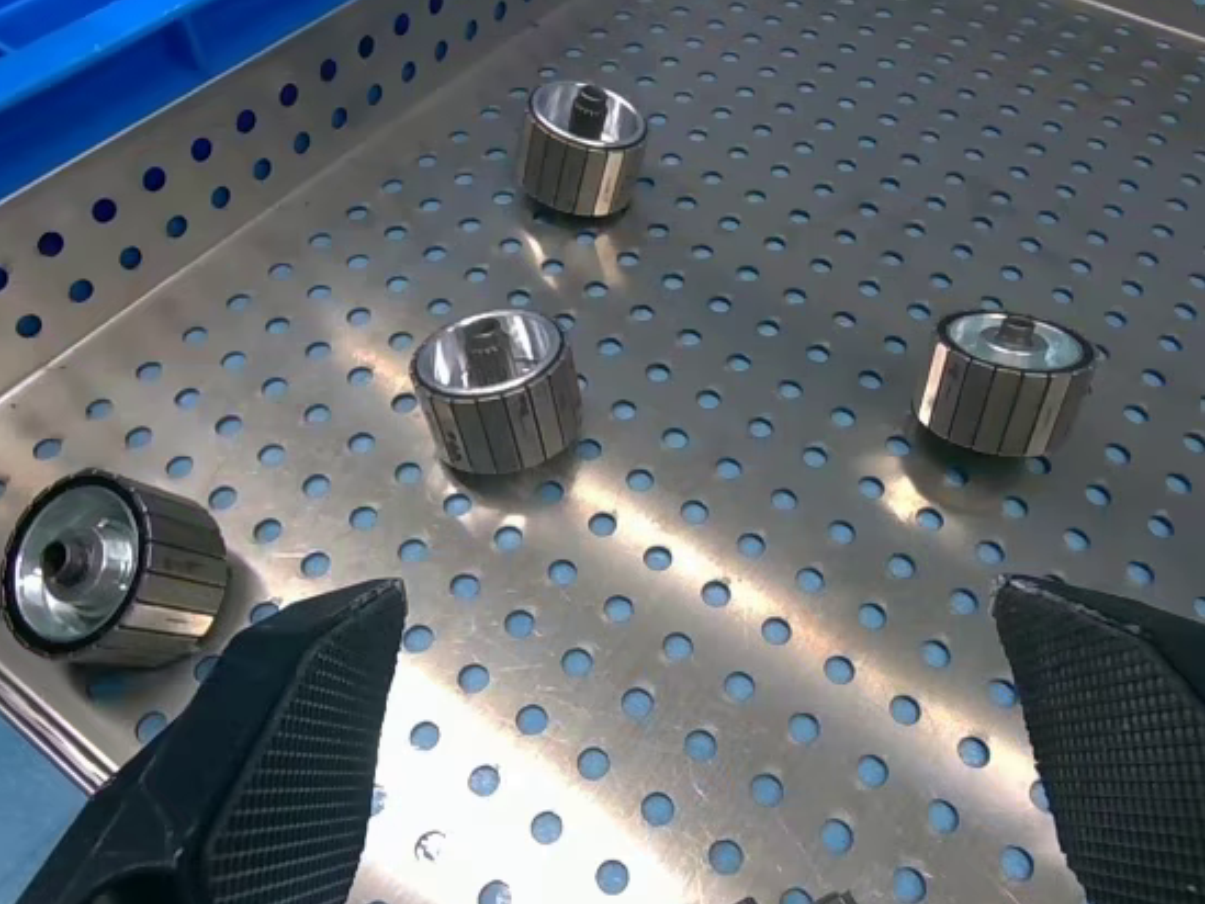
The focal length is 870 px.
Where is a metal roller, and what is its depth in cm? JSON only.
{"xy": [117, 562], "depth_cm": 18.4}
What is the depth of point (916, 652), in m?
0.206
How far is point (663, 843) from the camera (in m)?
0.181
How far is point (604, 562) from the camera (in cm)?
21.8
